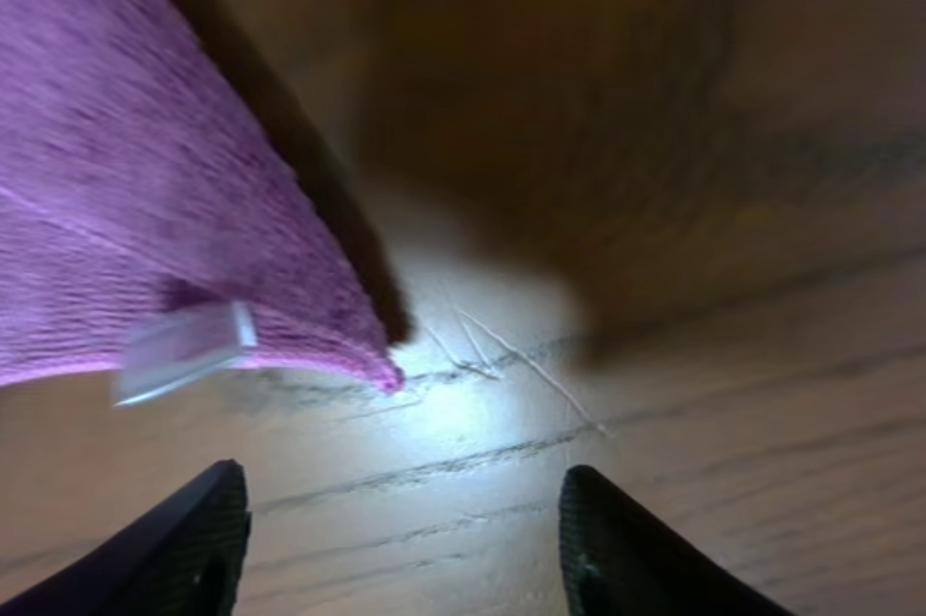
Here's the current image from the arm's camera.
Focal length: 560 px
Question: How much farther forward along the tool axis is the purple cloth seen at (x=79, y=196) than the fingertips? Answer in a sentence.
Answer: For the fingertips to be even with the purple cloth, the arm must advance 2.4 cm.

Question: What's the distance from the claw tips to the small white tag? Answer in a sentence.
Answer: From the end effector fingertips to the small white tag it is 4.6 cm.

Question: Which way is the purple cloth, left or right of the gripper jaws? Answer in a sentence.
Answer: The purple cloth is positioned to the gripper's left.

